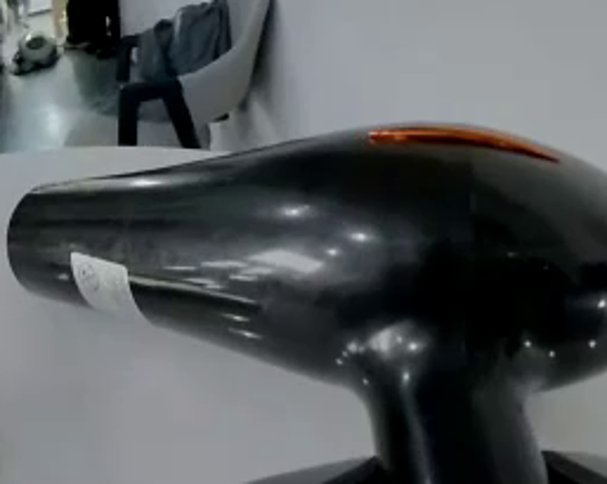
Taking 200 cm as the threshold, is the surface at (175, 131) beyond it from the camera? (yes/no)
No

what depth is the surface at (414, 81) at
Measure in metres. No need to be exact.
Approximately 0.53 m

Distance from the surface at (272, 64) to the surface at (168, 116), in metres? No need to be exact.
Approximately 0.30 m

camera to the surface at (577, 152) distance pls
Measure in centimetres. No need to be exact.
Approximately 32 cm

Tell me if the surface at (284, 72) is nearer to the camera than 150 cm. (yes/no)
Yes

